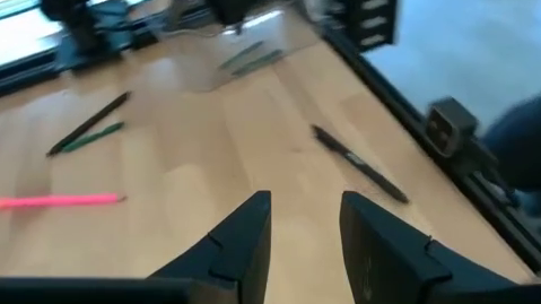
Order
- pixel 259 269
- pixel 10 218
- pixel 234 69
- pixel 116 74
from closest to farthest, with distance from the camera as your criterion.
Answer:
pixel 259 269, pixel 10 218, pixel 234 69, pixel 116 74

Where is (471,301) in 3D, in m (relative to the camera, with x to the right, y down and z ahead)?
(0.026, 0.020, 0.047)

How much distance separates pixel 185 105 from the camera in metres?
0.530

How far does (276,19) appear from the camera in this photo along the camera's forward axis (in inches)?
25.18

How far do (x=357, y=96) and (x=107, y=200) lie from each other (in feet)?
1.112

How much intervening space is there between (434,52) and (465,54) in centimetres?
14.8

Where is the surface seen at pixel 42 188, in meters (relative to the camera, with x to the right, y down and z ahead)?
(-0.293, 0.046, 0.470)

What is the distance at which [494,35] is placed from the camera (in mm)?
1861

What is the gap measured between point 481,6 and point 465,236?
2208mm

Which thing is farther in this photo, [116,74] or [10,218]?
[116,74]

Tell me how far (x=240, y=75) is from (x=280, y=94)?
0.083 meters

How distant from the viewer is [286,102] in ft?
1.632

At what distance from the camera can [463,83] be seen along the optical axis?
1668 millimetres

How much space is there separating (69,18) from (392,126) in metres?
0.524

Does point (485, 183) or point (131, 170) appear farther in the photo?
point (131, 170)

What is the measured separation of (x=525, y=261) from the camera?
1.046 ft

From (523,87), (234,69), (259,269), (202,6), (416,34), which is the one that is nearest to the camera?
(259,269)

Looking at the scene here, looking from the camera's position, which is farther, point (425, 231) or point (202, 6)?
point (202, 6)

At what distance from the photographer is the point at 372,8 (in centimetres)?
76.0

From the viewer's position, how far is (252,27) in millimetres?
636

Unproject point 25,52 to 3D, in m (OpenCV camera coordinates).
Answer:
(-0.459, -0.186, 0.681)

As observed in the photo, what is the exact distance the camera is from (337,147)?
0.423 meters

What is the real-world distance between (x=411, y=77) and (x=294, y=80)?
141.6 cm
